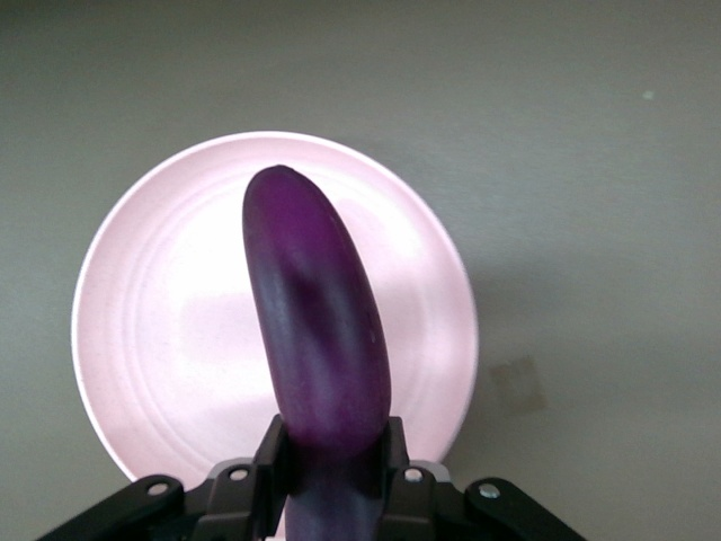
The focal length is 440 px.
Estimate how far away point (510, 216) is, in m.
0.222
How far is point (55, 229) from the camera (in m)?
0.245
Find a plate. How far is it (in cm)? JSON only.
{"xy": [174, 377], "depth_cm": 23.2}
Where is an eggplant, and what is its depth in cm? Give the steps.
Location: (321, 331)
Opposite edges: (269, 360), (385, 343)
Span in pixels = sqrt((385 - 269)**2 + (360 - 343)**2) = 117 px
True span ~ 3.9 cm
Depth = focal length * true span / span in pixels = 440 * 3.9 / 117 = 14.7 cm
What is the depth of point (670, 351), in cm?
21.6
